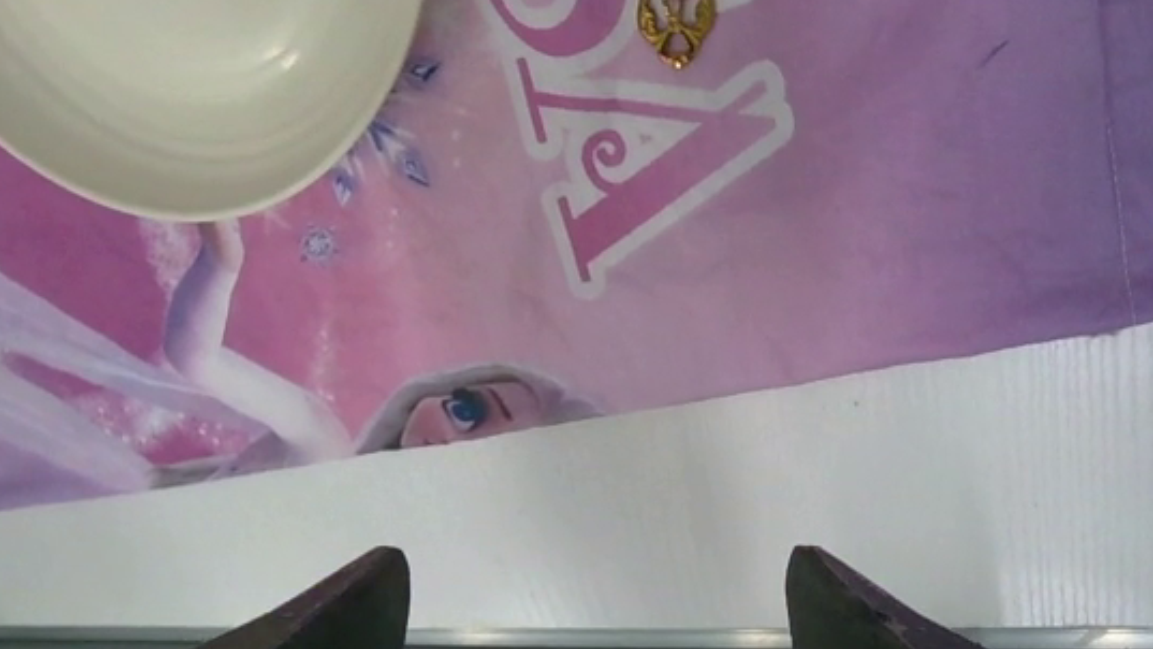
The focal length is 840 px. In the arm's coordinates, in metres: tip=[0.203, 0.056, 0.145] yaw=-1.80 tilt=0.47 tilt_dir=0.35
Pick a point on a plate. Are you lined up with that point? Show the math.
Plate: pixel (179, 67)
Spot straight below the gripper: (716, 317)
Error right in the image ≈ -0.177 m
Error up in the image ≈ 0.068 m
Image right, in the arm's axes = (cos(yaw), sin(yaw)) = (cos(-1.80), sin(-1.80)) = (-0.227, -0.974)
Image up, in the arm's axes = (-sin(yaw), cos(yaw)) = (0.974, -0.227)
Move = error right × image right + error up × image up = -0.177 × (-0.227, -0.974) + 0.068 × (0.974, -0.227) = (0.106, 0.157) m
Goal = tip + move = (0.203, 0.056) + (0.106, 0.157) = (0.309, 0.213) m
Distance to move = √(0.106² + 0.157²) = 0.189 m
Lined up (within 0.02 m)? 0.189 ≥ 0.02, so no
